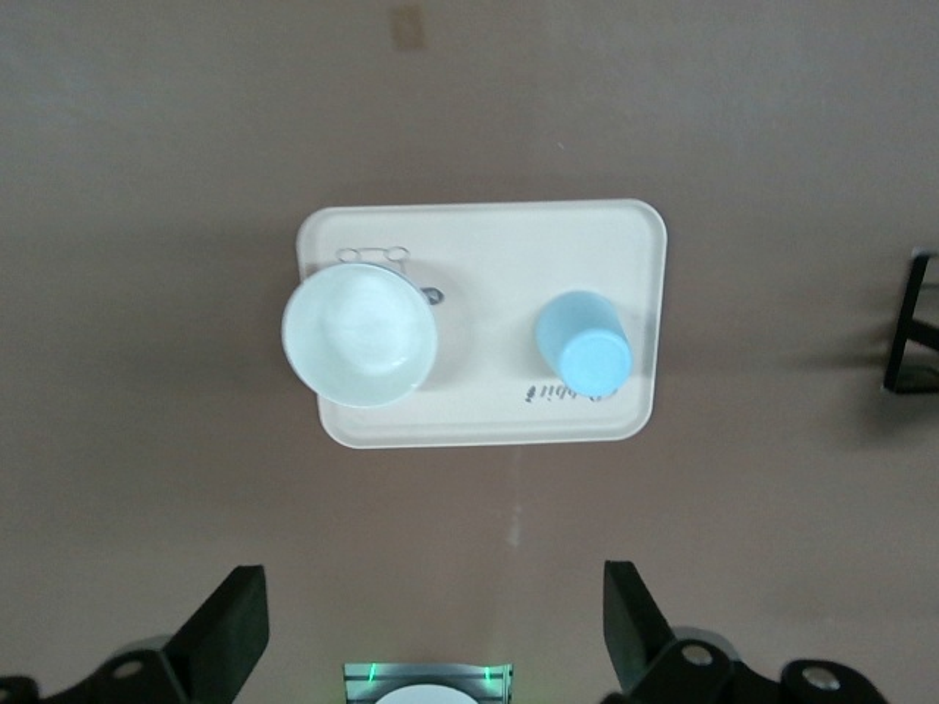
**Question:** is the light blue cup left of the jaws
Write 1 for yes and 0 for no.
**Answer:** 0

**Question:** From the hand camera, give the light blue cup's vertical offset from the gripper centerline. Answer in cm. A rough figure will do.
**Answer:** 6 centimeters up

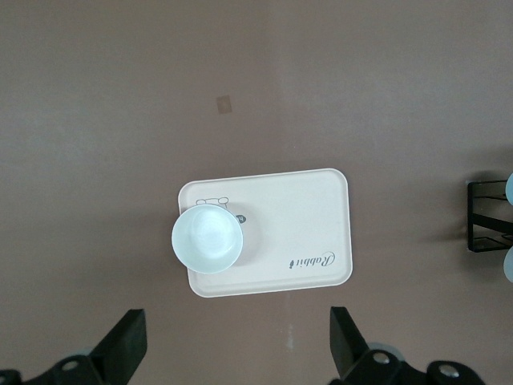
**Question:** is the tray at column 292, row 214 left of the jaws
Write 1 for yes and 0 for no.
**Answer:** 0

